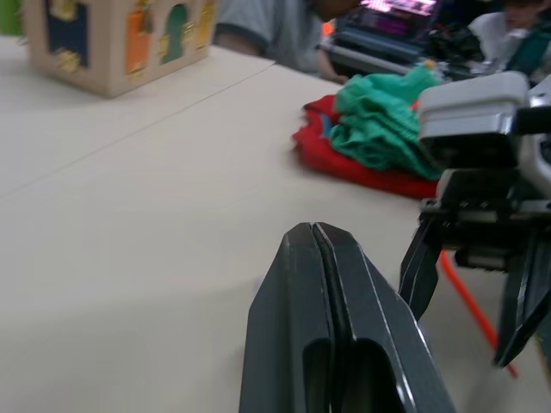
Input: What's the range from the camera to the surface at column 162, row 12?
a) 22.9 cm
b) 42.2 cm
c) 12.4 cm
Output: b
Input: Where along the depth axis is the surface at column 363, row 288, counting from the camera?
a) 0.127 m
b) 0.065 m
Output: b
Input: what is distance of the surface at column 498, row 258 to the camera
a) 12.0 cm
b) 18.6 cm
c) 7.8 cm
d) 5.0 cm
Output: b
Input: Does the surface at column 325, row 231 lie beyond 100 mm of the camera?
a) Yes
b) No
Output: b
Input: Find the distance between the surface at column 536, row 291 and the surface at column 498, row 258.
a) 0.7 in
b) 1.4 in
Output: b
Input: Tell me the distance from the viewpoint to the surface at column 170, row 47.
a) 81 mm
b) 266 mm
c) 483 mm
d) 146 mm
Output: c
